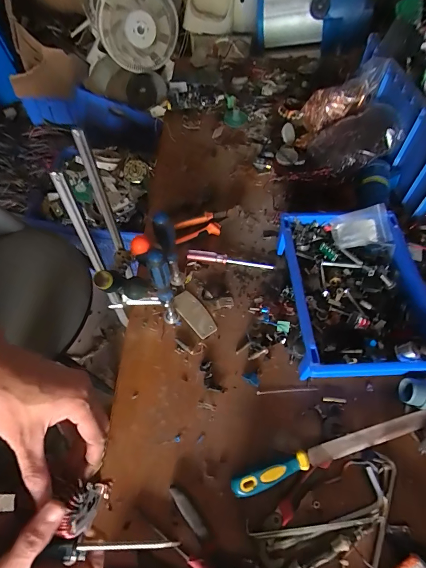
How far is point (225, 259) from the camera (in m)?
0.656
